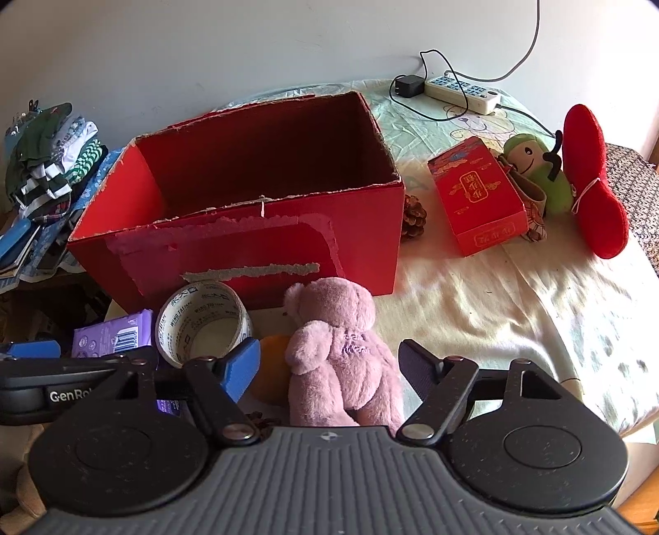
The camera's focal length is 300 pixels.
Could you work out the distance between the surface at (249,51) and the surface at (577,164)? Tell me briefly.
Best guess: 67.8 cm.
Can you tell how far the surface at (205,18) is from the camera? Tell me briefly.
47.6 cm, roughly.
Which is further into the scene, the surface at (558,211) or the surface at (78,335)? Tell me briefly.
The surface at (558,211) is more distant.
